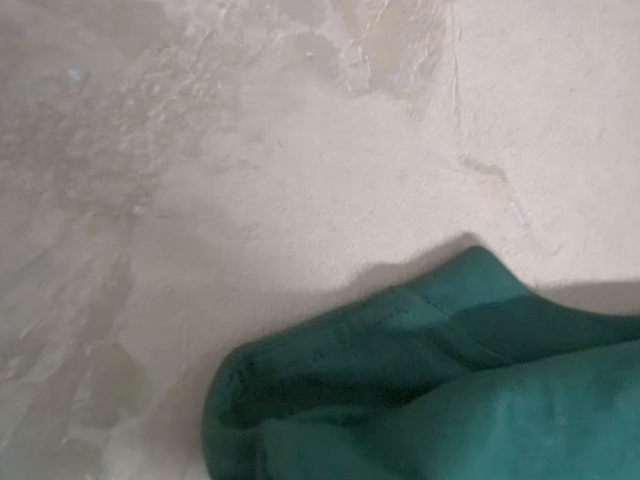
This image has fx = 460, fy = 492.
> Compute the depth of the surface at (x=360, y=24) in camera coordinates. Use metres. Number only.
0.137
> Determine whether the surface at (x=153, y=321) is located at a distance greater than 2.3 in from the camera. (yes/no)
yes
